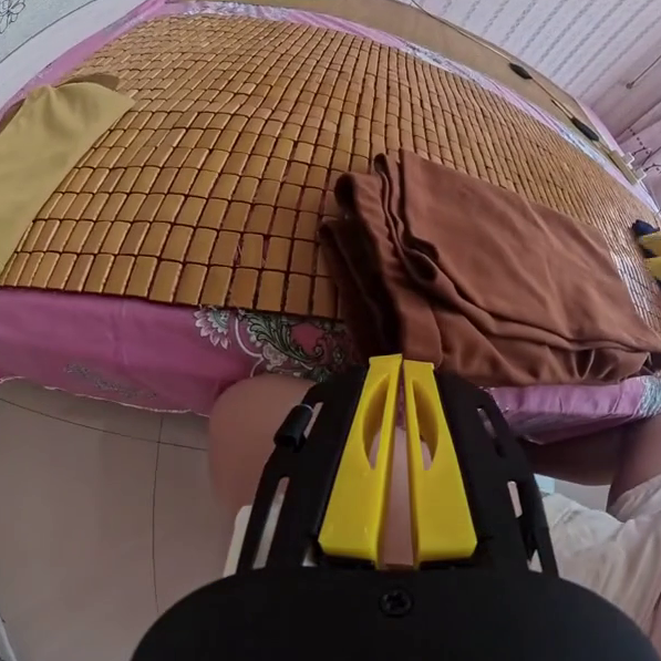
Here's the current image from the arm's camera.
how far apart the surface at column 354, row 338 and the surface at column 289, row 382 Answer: About 7.3 cm, straight-line.
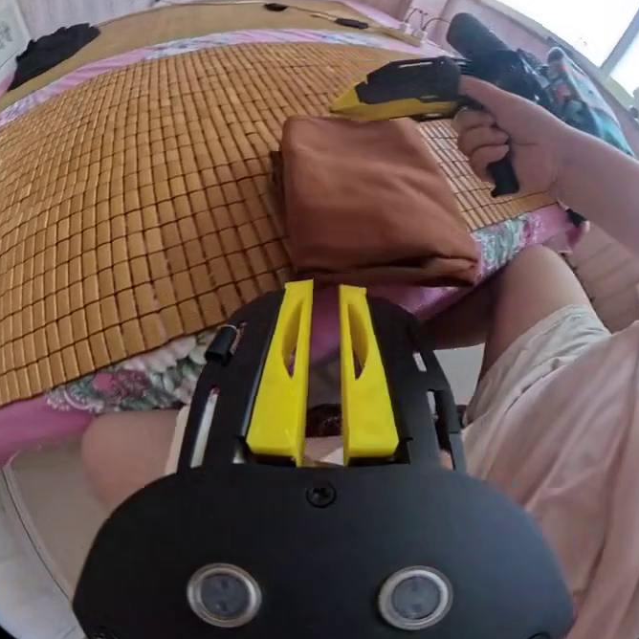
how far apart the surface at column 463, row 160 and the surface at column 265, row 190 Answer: About 47.9 cm, straight-line.
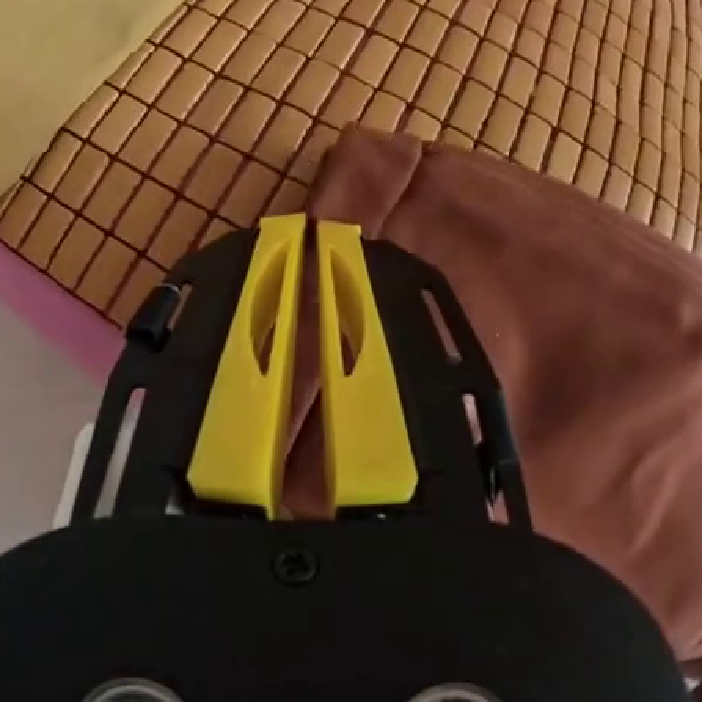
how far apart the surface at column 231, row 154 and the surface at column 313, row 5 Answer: About 13.5 cm, straight-line.
